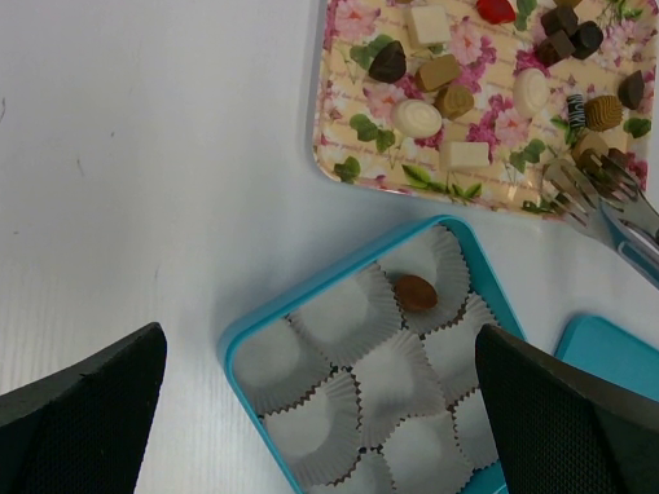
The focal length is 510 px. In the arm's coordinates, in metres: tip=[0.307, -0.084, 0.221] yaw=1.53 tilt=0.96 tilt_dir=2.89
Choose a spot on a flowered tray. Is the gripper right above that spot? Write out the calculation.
Flowered tray: at (360, 150)
Where the gripper would land: (242, 320)
Offset right in the image ≈ 0.087 m
Offset up in the image ≈ 0.121 m
Image right, in the arm's axes = (cos(yaw), sin(yaw)) = (cos(1.53), sin(1.53)) = (0.041, 0.999)
Image up, in the arm's axes = (-sin(yaw), cos(yaw)) = (-0.999, 0.041)
Move = offset right × image right + offset up × image up = 0.087 × (0.041, 0.999) + 0.121 × (-0.999, 0.041) = (-0.117, 0.092) m
Target = tip + move = (0.307, -0.084) + (-0.117, 0.092) = (0.190, 0.008) m
Distance to move = √((-0.117)² + 0.092²) = 0.149 m
Lined up (within 0.02 m)? 0.149 ≥ 0.02, so no
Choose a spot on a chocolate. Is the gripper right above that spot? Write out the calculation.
Chocolate: at (389, 66)
Where the gripper would land: (242, 320)
Offset right in the image ≈ 0.102 m
Offset up in the image ≈ 0.177 m
Image right, in the arm's axes = (cos(yaw), sin(yaw)) = (cos(1.53), sin(1.53)) = (0.041, 0.999)
Image up, in the arm's axes = (-sin(yaw), cos(yaw)) = (-0.999, 0.041)
Move = offset right × image right + offset up × image up = 0.102 × (0.041, 0.999) + 0.177 × (-0.999, 0.041) = (-0.173, 0.109) m
Target = tip + move = (0.307, -0.084) + (-0.173, 0.109) = (0.134, 0.025) m
Distance to move = √((-0.173)² + 0.109²) = 0.204 m
Lined up (within 0.02 m)? 0.204 ≥ 0.02, so no
